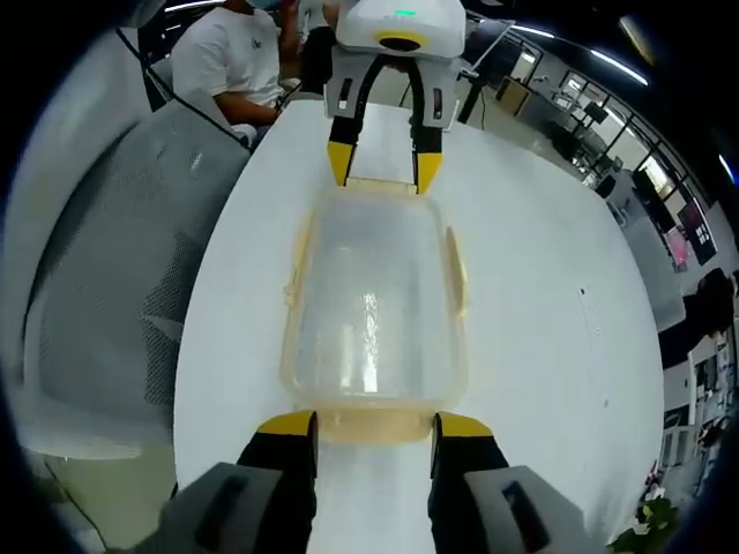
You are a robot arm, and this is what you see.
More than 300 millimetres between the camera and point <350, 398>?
no
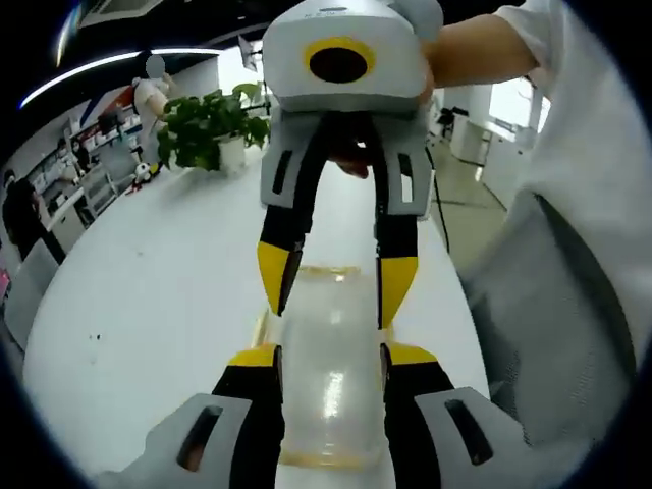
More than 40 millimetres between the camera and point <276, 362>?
yes
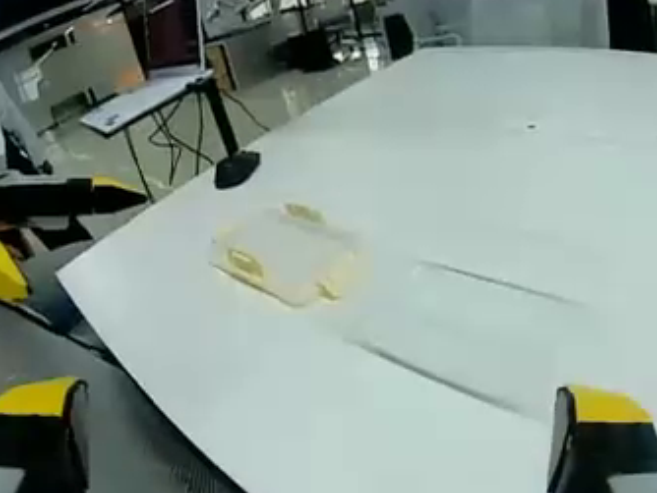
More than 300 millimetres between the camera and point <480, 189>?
yes
